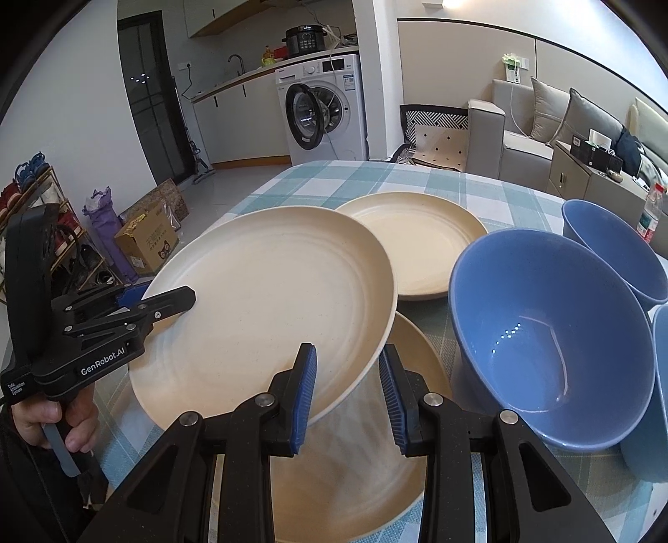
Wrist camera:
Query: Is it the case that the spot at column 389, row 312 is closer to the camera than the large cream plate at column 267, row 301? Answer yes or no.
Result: yes
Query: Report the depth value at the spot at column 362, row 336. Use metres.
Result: 0.143 m
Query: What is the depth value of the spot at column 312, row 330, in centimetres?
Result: 15.5 cm
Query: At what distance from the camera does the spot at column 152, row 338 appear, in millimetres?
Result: 152 mm
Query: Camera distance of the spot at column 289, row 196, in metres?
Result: 0.436 m
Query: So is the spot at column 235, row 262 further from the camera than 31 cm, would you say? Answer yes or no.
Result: no
